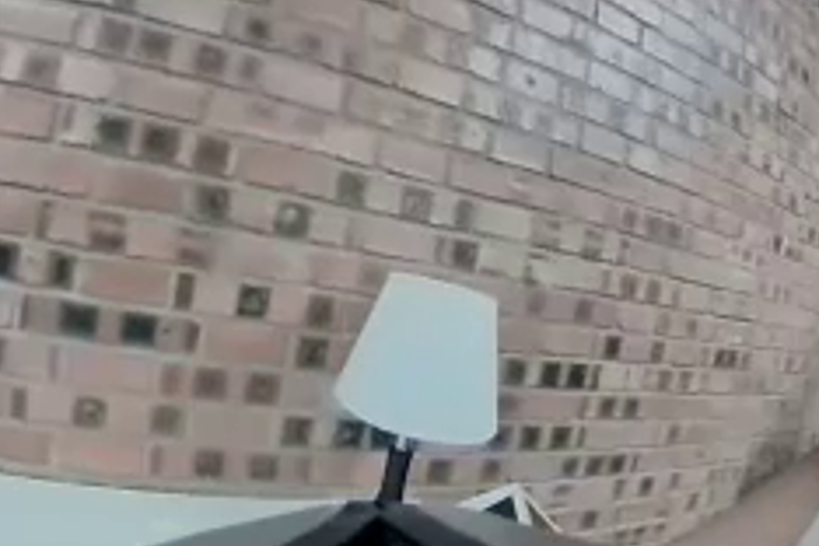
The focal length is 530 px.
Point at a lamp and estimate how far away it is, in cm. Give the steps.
Location: (425, 362)
Edges: (334, 390), (494, 385)
Apparent size = √((494 - 334)² + (390 - 385)²) = 160 px
Real size ≈ 19.6 cm
Depth = focal length × real size / apparent size = 530 × 19.6 / 160 = 64.9 cm
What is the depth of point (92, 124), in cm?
59.7
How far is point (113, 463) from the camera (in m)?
0.636
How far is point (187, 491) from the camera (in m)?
0.673
